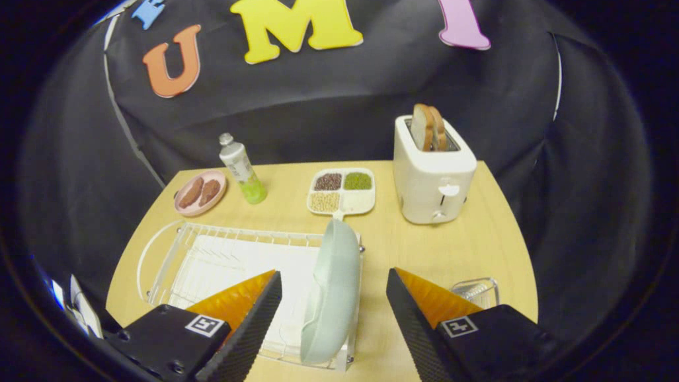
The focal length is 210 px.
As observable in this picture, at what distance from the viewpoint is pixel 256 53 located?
418 mm

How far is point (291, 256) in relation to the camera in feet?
1.276

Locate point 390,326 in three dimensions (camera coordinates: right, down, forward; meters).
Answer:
(0.083, 0.251, 0.269)

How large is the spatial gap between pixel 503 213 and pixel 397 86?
1.531 ft

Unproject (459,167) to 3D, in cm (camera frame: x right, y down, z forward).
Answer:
(20.5, -4.6, 32.2)

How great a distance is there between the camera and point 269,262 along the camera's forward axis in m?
0.378

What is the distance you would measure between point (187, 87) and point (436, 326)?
32.18 inches

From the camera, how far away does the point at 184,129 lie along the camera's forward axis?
1.967ft

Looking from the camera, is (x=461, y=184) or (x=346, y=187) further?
(x=346, y=187)

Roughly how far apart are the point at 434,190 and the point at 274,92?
0.502 meters

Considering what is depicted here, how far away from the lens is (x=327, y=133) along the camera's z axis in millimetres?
615

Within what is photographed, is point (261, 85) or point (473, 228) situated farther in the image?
point (261, 85)

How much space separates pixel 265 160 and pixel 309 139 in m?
0.191

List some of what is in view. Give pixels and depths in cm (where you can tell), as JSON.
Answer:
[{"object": "white wire dish rack", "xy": [207, 259]}, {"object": "wooden table", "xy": [424, 245], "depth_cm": 39.3}, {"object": "black cloth wall", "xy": [319, 100], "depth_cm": 53.6}, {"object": "pale green ceramic plate", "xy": [332, 292]}]

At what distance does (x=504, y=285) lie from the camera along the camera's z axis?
11.06 inches

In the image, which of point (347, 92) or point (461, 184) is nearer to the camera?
point (461, 184)

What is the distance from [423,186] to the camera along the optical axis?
13.98 inches

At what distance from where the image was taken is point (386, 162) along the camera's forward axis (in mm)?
629
